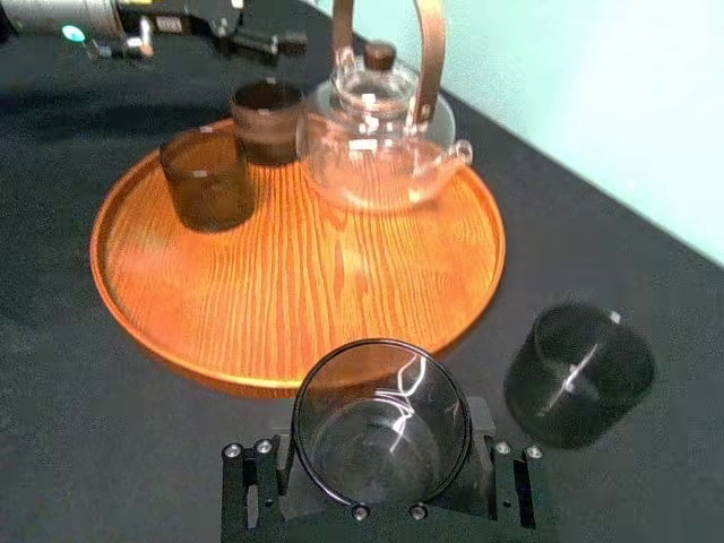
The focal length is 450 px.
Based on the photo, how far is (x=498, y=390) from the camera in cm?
28.9

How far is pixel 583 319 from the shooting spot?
10.99 inches

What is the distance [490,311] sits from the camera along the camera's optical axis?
0.331 meters

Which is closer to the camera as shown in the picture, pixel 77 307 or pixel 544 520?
pixel 544 520

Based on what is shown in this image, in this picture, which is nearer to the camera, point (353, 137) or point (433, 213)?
point (353, 137)

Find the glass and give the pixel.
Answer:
[384,424]

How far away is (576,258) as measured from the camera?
0.372m

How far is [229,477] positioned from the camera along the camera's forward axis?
145 millimetres

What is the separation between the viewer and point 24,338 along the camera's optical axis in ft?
0.968

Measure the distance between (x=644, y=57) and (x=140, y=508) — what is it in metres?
0.487

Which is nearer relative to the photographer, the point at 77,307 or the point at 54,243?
the point at 77,307

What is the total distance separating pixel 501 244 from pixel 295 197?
187 millimetres

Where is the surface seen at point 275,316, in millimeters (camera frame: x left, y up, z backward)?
(63, -27, -316)

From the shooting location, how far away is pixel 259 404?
0.273 meters

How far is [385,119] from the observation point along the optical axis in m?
0.347

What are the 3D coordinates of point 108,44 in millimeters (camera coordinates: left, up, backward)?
(217, 198, -373)

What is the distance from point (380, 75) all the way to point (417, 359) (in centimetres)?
25.9

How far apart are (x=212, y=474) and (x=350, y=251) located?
192 millimetres
